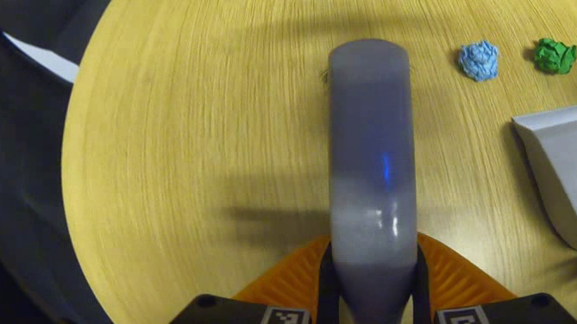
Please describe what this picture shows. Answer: A gripper with orange fingers is positioned around a long, grey, rounded object above a light wooden table, on which lie two small crumpled balls and a light grey object at the right edge.
In this image, is the spot at (189, 102) over 30 cm away from the camera? Answer: no
Does the point at (373, 152) sit beyond the 7 cm mark from the camera? Answer: yes
Which is further into the scene, the spot at (306, 229) or the spot at (398, 254)? Answer: the spot at (306, 229)
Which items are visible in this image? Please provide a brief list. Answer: Grey rounded object, orange gripper fingers, blue and green crumpled balls, light grey object, wooden table
Distance of the spot at (440, 134) from camera < 10 cm? Answer: no
